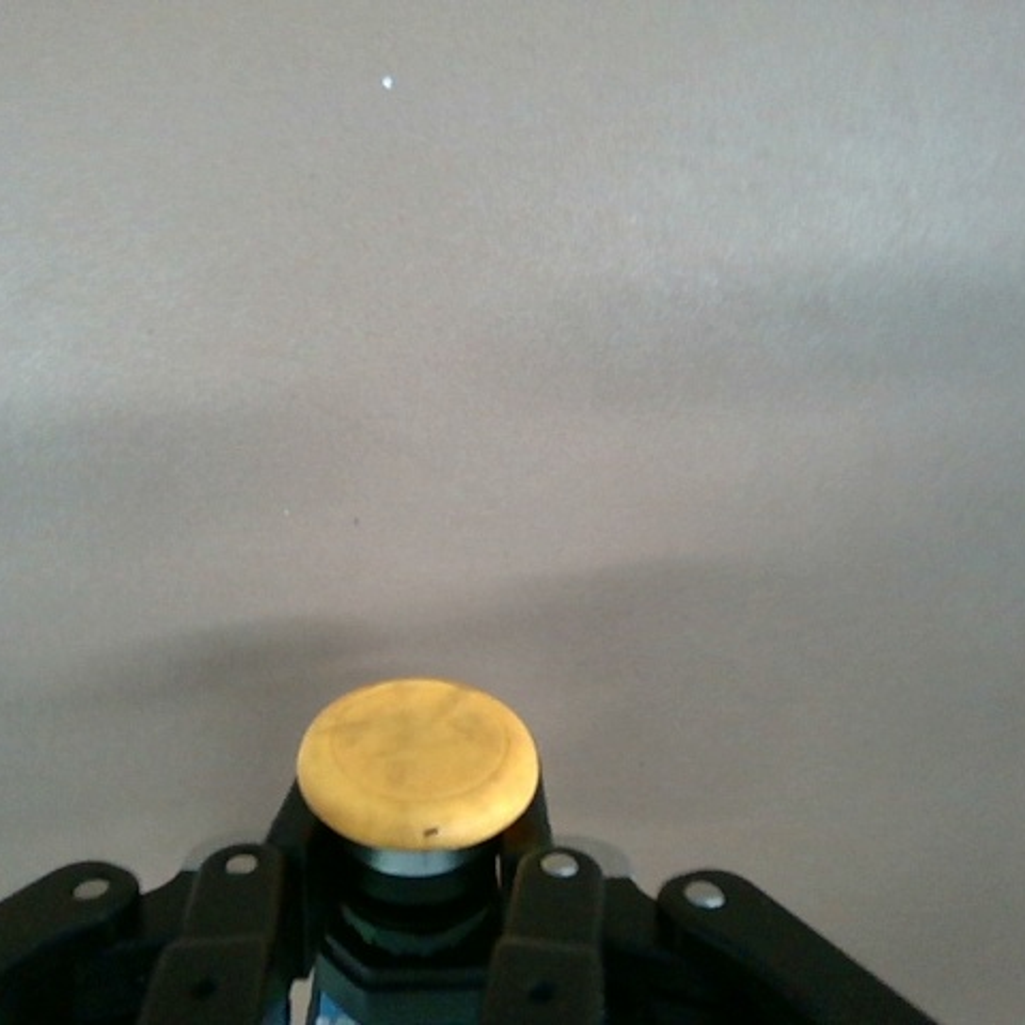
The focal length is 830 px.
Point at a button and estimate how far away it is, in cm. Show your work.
Position in the image: (417, 763)
Opposite edges: (295, 765), (539, 765)
Span in the image = 539 − 295 = 244 px
True span ≈ 3.9 cm
Depth = focal length × true span ÷ span in the image = 830 × 3.9 ÷ 244 = 13.3 cm
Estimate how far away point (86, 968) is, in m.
0.103
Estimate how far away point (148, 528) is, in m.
0.218
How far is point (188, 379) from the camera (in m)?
0.211
